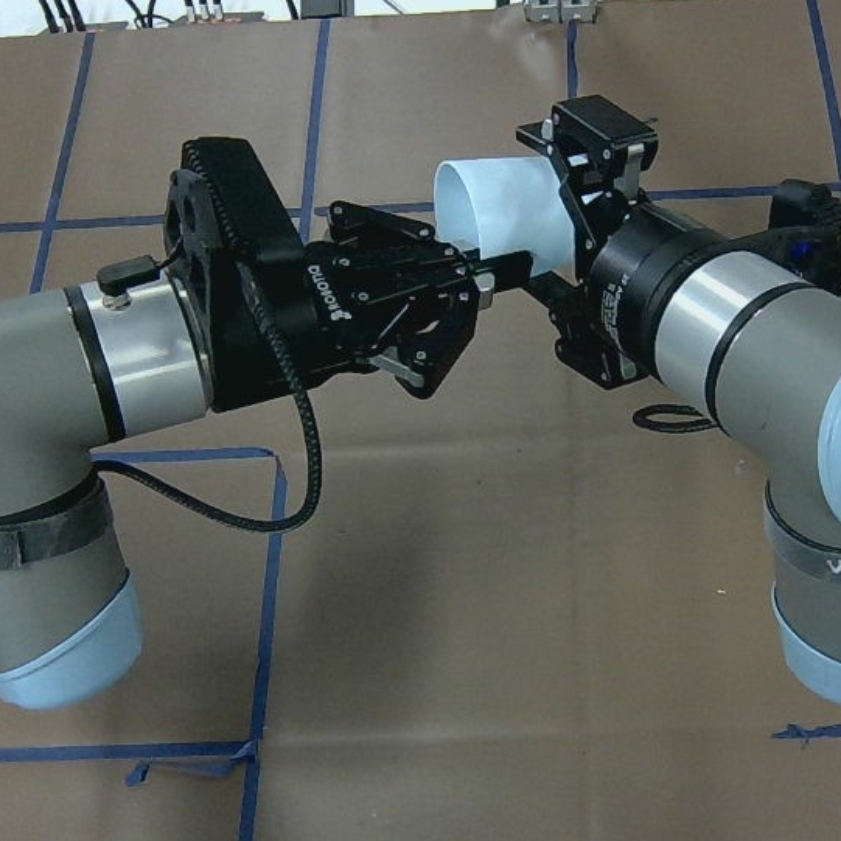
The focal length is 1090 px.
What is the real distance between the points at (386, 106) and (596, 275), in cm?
59.8
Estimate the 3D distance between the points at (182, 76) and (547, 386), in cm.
51.4
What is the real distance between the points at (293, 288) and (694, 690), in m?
0.440
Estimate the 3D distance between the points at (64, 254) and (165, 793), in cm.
50.4
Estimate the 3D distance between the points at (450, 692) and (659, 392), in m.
0.297
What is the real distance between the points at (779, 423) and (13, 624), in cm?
36.0
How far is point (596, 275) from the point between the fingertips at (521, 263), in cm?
8.7
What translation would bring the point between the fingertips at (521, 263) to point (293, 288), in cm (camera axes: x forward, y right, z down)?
-8.7, -10.6, 2.7
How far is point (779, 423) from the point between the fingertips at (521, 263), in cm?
22.2
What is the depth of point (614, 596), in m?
0.830
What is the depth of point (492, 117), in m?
1.032
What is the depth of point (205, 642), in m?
0.834
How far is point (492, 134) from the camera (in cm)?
102.6
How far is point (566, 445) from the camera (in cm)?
88.6
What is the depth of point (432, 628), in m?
0.825
